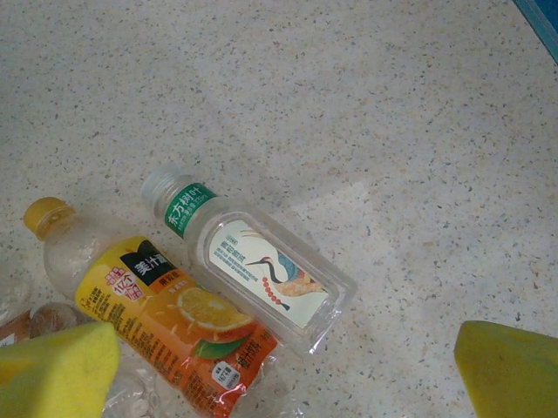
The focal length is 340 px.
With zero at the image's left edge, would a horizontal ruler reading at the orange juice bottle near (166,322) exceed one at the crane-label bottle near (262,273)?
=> no
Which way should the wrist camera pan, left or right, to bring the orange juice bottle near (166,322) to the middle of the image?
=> left
